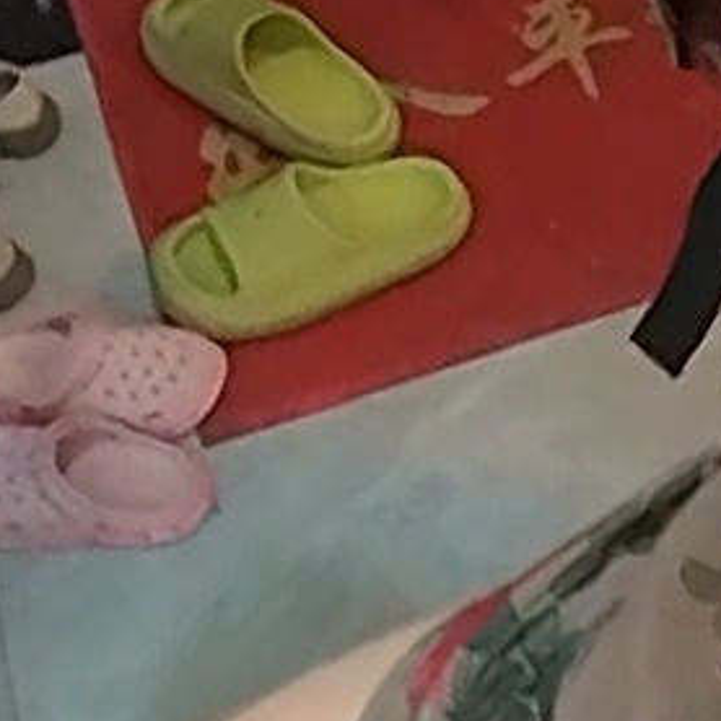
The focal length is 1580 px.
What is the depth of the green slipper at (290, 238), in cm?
133.3
